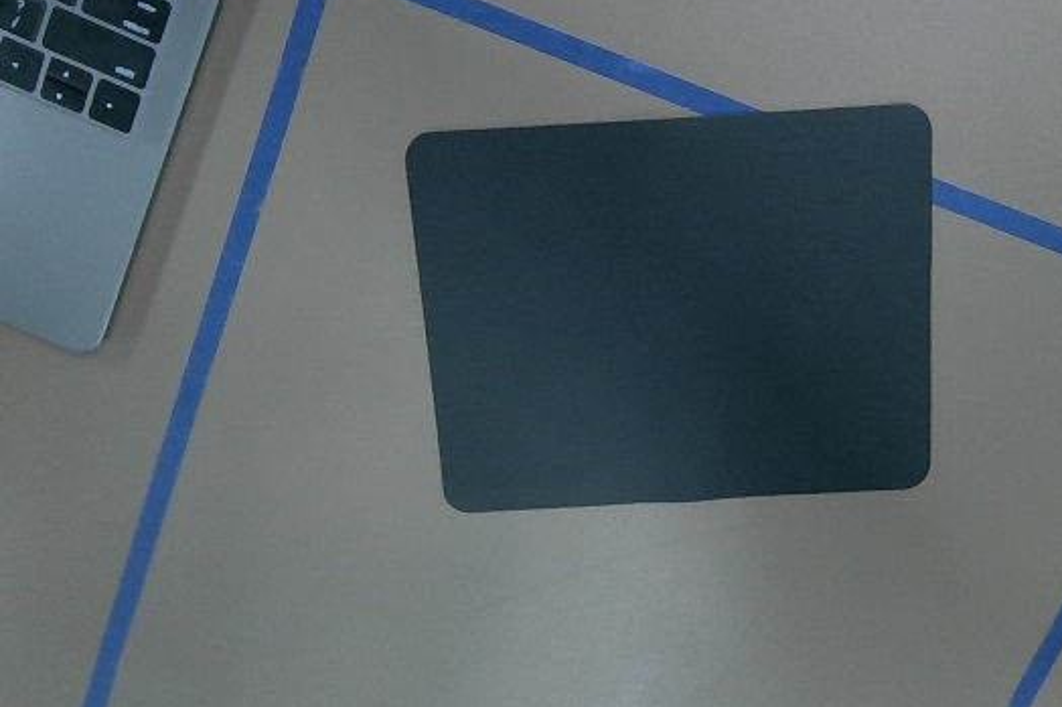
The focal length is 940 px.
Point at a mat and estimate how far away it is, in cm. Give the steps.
Location: (673, 304)
Edge pixels: (427, 323), (929, 295)
Apparent size = sqrt((929 - 427)^2 + (323 - 295)^2) = 503 px
Actual size: about 20.8 cm
Distance = focal length * actual size / apparent size = 940 * 20.8 / 503 = 38.9 cm
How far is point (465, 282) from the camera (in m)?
0.39
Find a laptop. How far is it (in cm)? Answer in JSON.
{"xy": [82, 39], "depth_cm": 35.6}
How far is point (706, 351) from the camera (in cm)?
39.1
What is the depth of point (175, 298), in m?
0.39
